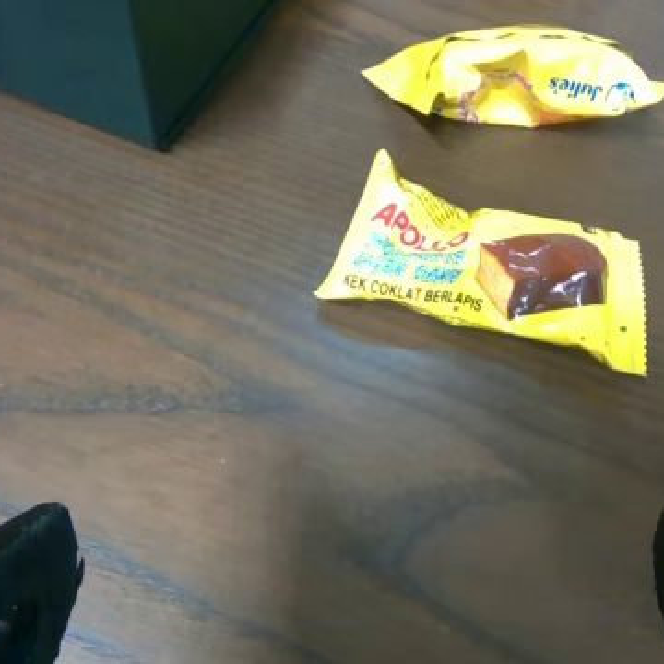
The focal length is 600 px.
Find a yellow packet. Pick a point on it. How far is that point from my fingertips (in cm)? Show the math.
Where the fingertips would meet: at (354, 549), depth ≈ 9.5 cm
Yellow packet: at (522, 275), depth ≈ 19.5 cm
Forward = object depth - fingertip depth = 19.5 - 9.5 = 10.0 cm
Right of the fingertips ≈ 5.4 cm
Down from the fingertips ≈ -5.2 cm
Total distance = √(forward² + right² + down²) = √(10.0² + 5.4² + (-5.2)²) = 12.5 cm
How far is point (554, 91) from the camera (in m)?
0.242
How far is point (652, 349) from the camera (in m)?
0.218
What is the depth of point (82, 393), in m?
0.181
